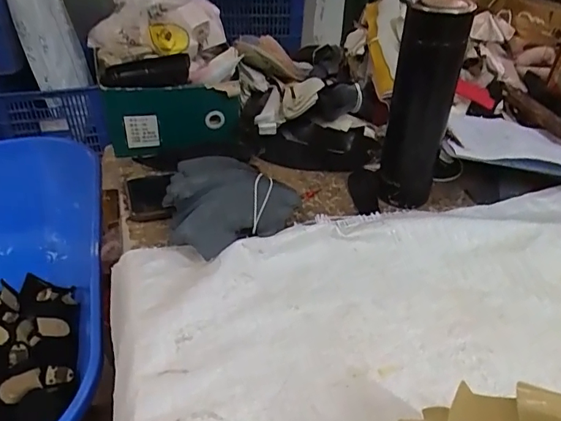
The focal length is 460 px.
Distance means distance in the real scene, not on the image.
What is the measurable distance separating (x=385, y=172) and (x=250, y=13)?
222.0 centimetres

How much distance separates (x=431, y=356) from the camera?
390mm

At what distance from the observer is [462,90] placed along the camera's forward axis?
671 millimetres

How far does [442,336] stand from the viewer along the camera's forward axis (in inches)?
15.97

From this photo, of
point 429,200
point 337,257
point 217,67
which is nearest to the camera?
point 337,257

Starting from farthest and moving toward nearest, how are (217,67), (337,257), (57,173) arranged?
1. (57,173)
2. (217,67)
3. (337,257)

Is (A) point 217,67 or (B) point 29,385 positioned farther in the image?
(A) point 217,67

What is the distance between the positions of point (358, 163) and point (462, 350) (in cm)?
30.7

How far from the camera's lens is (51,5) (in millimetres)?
1589

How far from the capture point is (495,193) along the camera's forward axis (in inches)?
23.11

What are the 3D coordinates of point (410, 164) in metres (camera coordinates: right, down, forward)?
(0.153, -0.055, 0.547)

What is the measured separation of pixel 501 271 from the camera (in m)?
0.47

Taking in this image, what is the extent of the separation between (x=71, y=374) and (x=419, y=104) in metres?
0.49

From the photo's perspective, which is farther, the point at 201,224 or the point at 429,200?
the point at 429,200

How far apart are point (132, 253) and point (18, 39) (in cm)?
158.2

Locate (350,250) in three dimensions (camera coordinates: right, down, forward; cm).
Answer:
(7.2, 4.2, 48.2)

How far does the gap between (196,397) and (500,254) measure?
1.092ft

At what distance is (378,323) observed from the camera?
16.08 inches

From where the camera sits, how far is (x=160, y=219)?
0.51 m

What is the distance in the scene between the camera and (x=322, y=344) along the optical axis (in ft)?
1.27

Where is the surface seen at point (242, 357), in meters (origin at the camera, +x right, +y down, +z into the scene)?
(-0.030, 0.117, 0.370)

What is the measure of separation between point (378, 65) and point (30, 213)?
652 millimetres

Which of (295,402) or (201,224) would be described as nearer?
(295,402)
